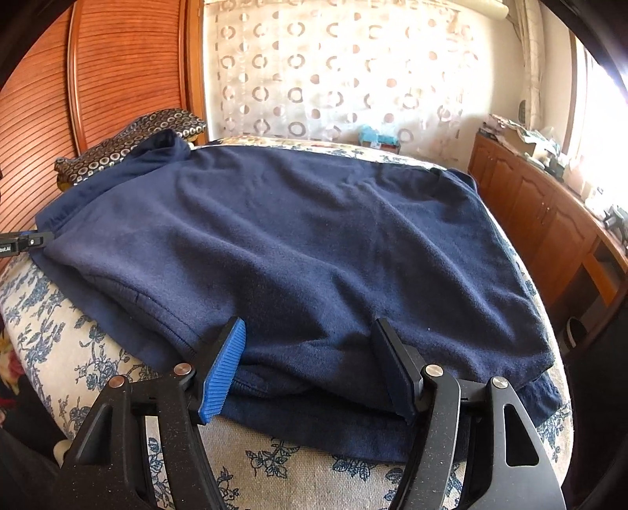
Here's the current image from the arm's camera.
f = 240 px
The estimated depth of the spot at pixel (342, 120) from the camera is 68.3 inches.
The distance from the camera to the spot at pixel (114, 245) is 5.8 inches.
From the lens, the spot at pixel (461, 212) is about 7.4 inches away.
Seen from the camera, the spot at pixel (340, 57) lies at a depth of 54.1 inches.
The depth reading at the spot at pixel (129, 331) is 4.1 inches.
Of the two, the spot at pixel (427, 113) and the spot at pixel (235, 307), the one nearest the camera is the spot at pixel (235, 307).
